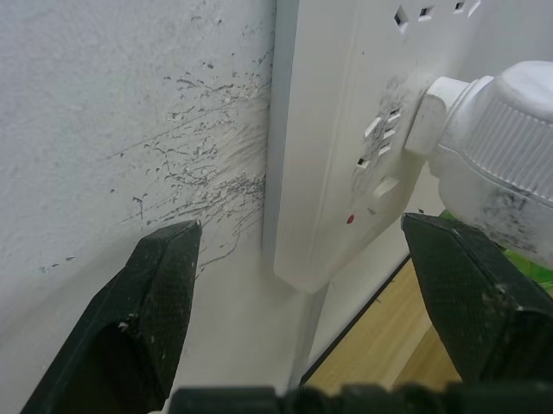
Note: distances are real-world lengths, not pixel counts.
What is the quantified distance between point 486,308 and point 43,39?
101 mm

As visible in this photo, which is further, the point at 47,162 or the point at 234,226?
the point at 234,226

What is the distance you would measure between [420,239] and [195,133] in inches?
2.79

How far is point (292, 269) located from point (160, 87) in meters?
0.09

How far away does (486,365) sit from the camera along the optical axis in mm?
67

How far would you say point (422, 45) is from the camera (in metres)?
0.11

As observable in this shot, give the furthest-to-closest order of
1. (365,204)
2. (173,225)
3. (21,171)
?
(365,204) > (173,225) > (21,171)

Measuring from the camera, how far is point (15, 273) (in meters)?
0.08

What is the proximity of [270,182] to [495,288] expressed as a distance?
0.277 feet

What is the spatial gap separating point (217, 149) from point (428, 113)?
0.261 feet

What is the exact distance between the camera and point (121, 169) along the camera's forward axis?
0.09 metres

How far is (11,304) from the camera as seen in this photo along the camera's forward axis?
87 mm

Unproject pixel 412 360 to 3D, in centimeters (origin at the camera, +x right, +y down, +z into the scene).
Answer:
(13.1, 15.0, 32.6)

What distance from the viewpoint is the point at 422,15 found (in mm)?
104

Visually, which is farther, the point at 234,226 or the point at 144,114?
the point at 234,226

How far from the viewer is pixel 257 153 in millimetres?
124

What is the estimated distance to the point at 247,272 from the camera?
0.514 ft

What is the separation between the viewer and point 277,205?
0.441 ft

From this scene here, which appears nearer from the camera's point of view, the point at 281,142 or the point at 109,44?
the point at 109,44

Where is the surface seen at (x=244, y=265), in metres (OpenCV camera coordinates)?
(-0.014, 0.027, 0.153)

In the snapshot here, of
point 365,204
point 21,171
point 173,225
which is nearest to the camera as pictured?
point 21,171

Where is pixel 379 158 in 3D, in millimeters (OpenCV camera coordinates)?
(39, -18, 130)

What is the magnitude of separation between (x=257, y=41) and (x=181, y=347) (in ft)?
0.28
